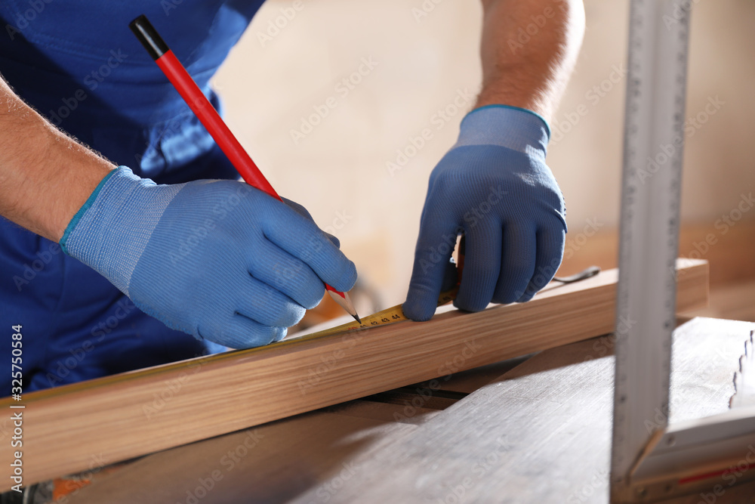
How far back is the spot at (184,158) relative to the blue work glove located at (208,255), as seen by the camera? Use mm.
143 millimeters
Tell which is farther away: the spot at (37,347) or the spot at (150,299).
The spot at (37,347)
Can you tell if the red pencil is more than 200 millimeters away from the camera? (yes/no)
Yes
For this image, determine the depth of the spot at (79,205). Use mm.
333 millimeters
